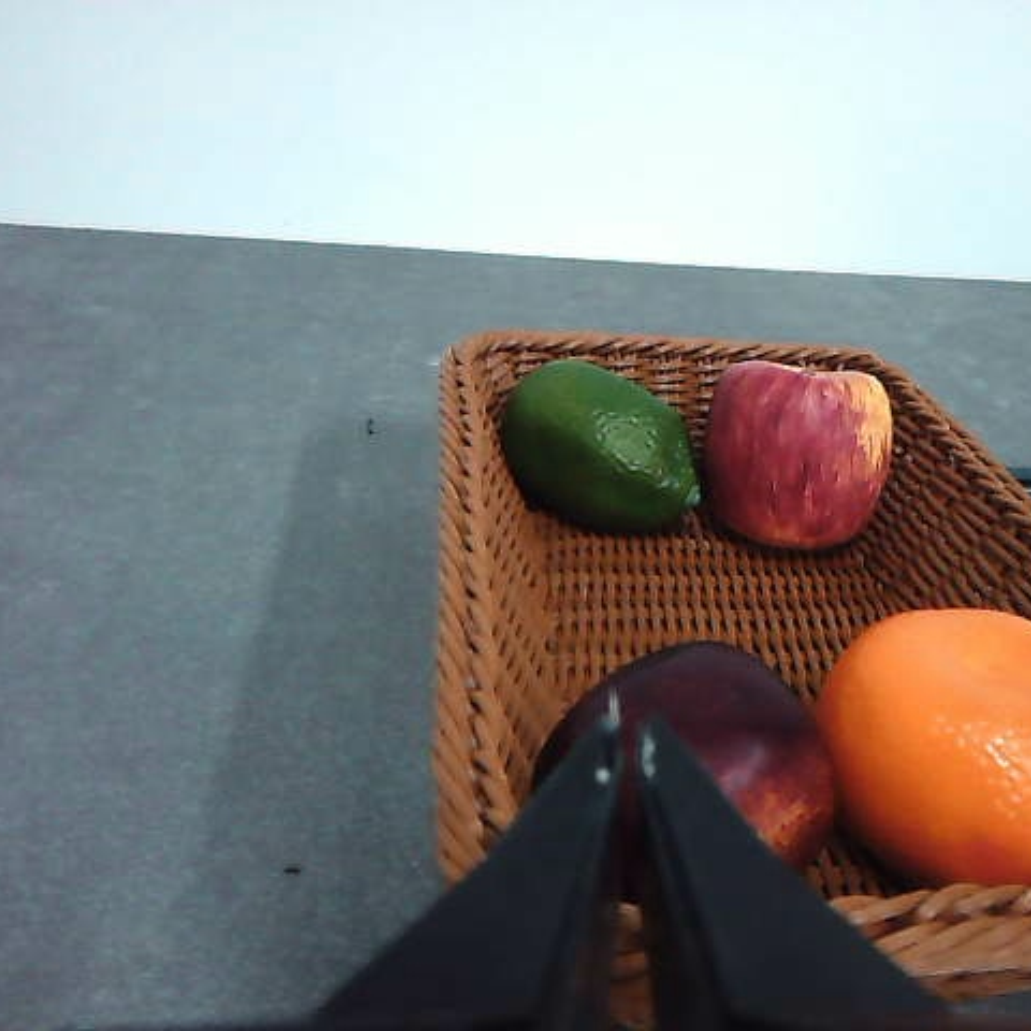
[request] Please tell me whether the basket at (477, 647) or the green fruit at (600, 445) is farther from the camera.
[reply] the green fruit
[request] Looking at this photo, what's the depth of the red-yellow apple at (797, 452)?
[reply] 34.1 cm
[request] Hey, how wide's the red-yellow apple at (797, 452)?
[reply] 6.7 cm
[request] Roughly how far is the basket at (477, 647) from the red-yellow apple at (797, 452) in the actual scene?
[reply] 15.7 cm
